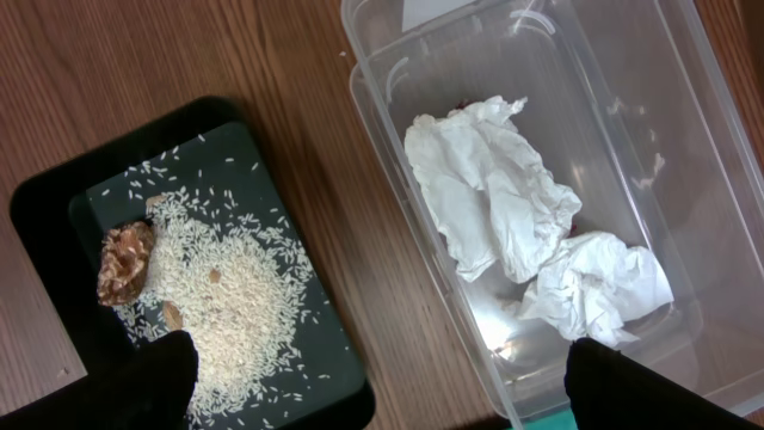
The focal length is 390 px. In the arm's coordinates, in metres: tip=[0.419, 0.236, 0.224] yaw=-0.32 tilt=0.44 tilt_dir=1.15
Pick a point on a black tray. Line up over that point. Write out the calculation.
Black tray: at (65, 215)
Going straight down, the gripper lands at: (370, 250)
Gap right in the image ≈ -0.249 m
Gap up in the image ≈ 0.028 m
Image right, in the arm's axes = (cos(yaw), sin(yaw)) = (cos(-0.32), sin(-0.32)) = (0.949, -0.315)
Image up, in the arm's axes = (-sin(yaw), cos(yaw)) = (0.315, 0.949)
Move = gap right · image right + gap up · image up = -0.249 · (0.949, -0.315) + 0.028 · (0.315, 0.949) = (-0.227, 0.105) m
Target = tip + move = (0.419, 0.236) + (-0.227, 0.105) = (0.192, 0.341) m
Distance to move = √((-0.227)² + 0.105²) = 0.250 m
Lined up already (within 0.02 m)? 0.250 ≥ 0.02, so no
